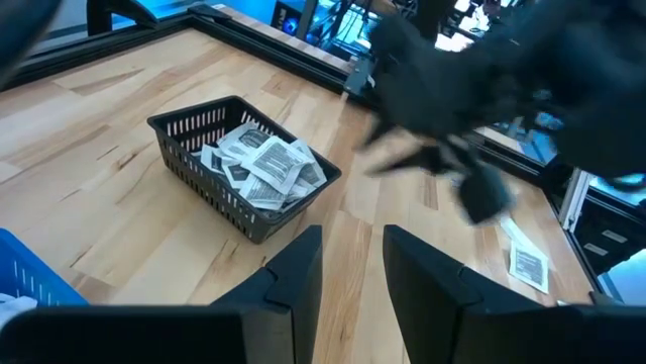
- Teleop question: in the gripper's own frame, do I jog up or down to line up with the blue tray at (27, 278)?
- down
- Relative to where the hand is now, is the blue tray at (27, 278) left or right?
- left
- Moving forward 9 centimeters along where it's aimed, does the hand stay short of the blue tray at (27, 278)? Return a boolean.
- false
